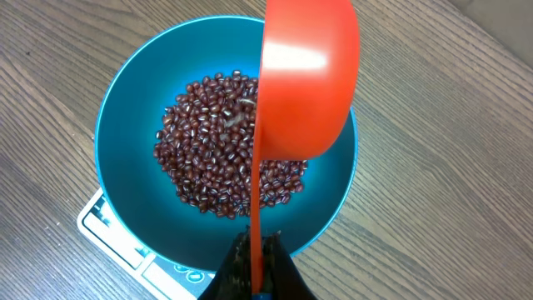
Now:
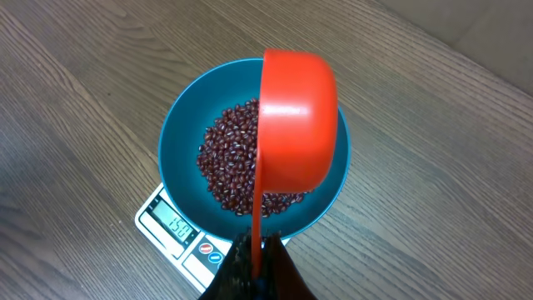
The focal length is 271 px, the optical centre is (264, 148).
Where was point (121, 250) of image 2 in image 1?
[62, 258]
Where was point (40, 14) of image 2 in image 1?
out of view
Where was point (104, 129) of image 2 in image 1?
[26, 102]
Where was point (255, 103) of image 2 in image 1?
[229, 77]
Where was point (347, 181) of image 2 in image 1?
hidden
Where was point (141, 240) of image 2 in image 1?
[88, 245]
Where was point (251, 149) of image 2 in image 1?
[224, 137]
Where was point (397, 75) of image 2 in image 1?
[399, 43]
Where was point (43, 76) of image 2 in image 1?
out of view
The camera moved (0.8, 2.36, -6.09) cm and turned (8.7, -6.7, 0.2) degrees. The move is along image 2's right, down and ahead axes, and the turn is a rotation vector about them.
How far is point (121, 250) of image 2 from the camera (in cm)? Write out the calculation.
In image 1: (62, 258)
Lens distortion: small
With the camera's turn undone = (62, 258) rotated by (-8.7, 6.7, -0.2) degrees = (95, 299)
Parallax in y = 299 - 250 = 49 px
Pixels from centre = 299 - 148 = 151 px
Depth = (focal length × move down - pixels from centre × move ahead) / parallax = (271 × 2.36 - 151 × (-6.09)) / 49 = (639.56 - (-919.59)) / 49 = 1559.15 / 49 = 31.8 cm
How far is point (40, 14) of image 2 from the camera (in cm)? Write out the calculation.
In image 1: out of view, so can't triangulate
Depth ≈ 42.3 cm
